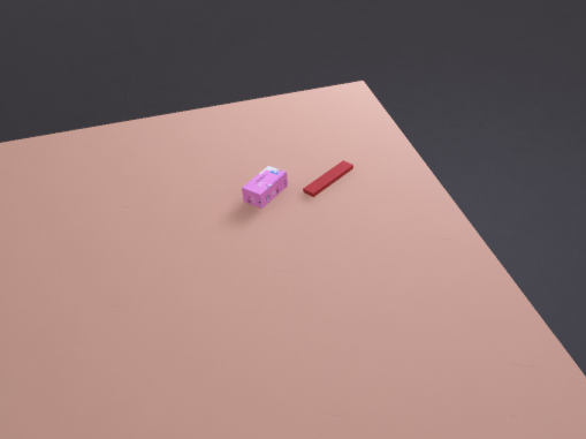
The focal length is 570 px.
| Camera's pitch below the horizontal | 39° |
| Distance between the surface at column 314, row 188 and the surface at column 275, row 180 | 3 inches |
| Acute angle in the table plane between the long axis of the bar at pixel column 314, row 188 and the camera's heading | 47° |
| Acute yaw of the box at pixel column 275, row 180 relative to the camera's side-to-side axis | 55° |
